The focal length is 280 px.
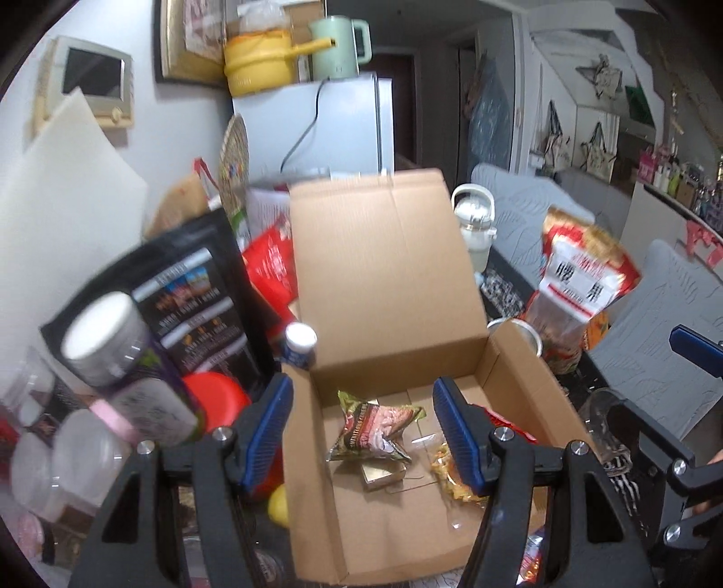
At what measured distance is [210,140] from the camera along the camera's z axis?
0.655 metres

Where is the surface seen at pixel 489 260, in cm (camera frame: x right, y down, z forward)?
(32.3, -11.2, 63.4)

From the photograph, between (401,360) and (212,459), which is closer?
(212,459)

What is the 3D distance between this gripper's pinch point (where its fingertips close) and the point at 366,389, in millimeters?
230

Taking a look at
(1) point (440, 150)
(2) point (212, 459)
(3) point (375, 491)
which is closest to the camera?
(2) point (212, 459)

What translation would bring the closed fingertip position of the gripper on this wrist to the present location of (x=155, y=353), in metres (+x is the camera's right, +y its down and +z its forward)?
(-0.126, -0.006, 0.005)

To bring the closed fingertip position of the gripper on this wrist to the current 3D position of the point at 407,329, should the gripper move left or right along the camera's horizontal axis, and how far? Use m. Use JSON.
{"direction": "right", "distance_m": 0.057}

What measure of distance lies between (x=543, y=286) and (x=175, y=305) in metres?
0.462

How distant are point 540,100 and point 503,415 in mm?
2045

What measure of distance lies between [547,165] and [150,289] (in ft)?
7.114

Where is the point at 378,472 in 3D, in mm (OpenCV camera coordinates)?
(19, 175, 253)

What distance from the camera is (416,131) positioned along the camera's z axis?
3110 mm

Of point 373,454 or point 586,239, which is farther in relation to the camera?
point 586,239

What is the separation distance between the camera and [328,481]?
0.837 feet

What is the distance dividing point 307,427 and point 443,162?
3349 mm

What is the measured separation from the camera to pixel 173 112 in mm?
422

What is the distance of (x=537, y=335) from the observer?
358mm

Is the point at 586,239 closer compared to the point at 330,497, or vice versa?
the point at 330,497

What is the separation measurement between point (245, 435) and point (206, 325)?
0.212 metres

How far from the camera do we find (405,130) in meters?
3.125

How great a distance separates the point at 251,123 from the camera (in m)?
0.687

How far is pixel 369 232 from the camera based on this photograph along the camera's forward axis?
13.74 inches

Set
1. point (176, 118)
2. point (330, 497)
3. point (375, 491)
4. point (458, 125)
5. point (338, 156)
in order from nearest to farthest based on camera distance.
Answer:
point (330, 497), point (375, 491), point (176, 118), point (338, 156), point (458, 125)

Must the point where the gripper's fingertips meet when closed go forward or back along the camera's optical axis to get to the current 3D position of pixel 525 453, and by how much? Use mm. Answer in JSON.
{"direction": "back", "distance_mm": 69}

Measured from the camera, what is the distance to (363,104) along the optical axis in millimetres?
708

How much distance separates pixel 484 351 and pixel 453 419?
29.3cm

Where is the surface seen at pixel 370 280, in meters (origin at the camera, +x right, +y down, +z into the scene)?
(0.012, -0.030, 0.335)
